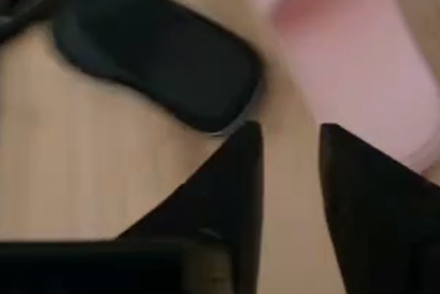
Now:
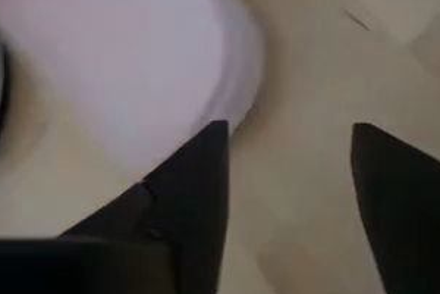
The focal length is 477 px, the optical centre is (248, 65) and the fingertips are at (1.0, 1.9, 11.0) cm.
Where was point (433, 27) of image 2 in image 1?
out of view
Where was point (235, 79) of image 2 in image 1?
[437, 142]
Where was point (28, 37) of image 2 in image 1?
[306, 76]
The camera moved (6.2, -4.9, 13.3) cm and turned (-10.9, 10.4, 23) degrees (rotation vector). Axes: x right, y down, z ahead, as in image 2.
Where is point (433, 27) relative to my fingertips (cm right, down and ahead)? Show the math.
Same point in image 1: out of view, so can't triangulate
Depth by eye ≈ 16.0 cm
Right of the camera = (x - centre x) × depth / focal length = (433 - 248) × 16.0 / 477 = 6.2 cm
Down from the camera = (y - centre y) × depth / focal length = (27 - 65) × 16.0 / 477 = -1.3 cm
Offset = (right, down, depth) - fingertips = (6.2, -1.3, 16.0) - (1.0, 1.9, 11.0) = (5.2, -3.2, 5.0) cm
Would the fingertips close on that exact spot? no
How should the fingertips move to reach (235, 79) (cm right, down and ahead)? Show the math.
Same point in image 1: (437, 142)
Lens distortion: small
Without the rotation = (437, 142) rotated by (10.9, -10.4, -23) degrees = (341, -8)
Disparity in x = 341 - 235 = 106 px
Pixels from centre = 341 - 248 = 93 px
Depth = (focal length × move right - pixels from centre × move ahead) / disparity = (477 × 6.2 - 93 × 13.3) / 106 = (2957.4 - 1236.9) / 106 = 1720.5 / 106 = 16.2 cm
Right of the camera = (x - centre x) × depth / focal length = (235 - 248) × 16.2 / 477 = -0.4 cm
Down from the camera = (y - centre y) × depth / focal length = (79 - 65) × 16.2 / 477 = 0.5 cm
Offset = (right, down, depth) - fingertips = (-0.4, 0.5, 16.2) - (1.0, 1.9, 11.0) = (-1.4, -1.4, 5.2) cm
Would the fingertips close on that exact spot? no
